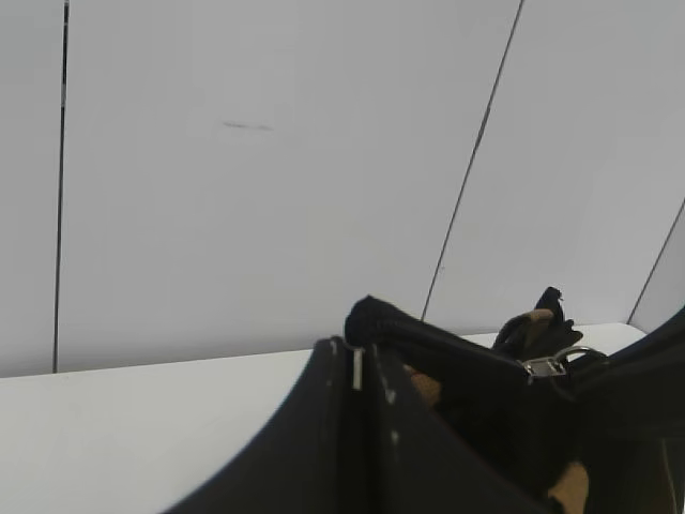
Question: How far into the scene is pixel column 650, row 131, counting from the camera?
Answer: roughly 64.1 cm

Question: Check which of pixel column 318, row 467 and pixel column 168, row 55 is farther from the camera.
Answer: pixel column 168, row 55

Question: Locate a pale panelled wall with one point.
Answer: column 269, row 161

